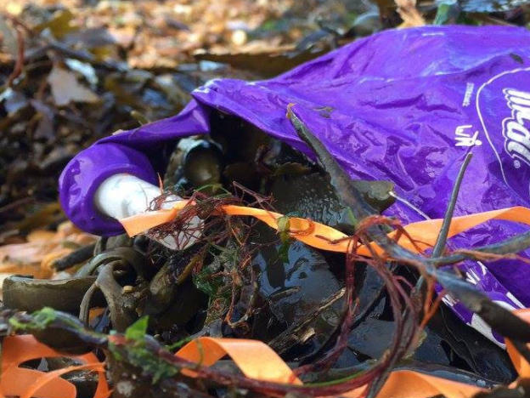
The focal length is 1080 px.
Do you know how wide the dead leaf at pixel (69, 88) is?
16mm
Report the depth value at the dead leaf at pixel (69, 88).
485mm
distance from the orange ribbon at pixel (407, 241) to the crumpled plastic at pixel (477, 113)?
60mm
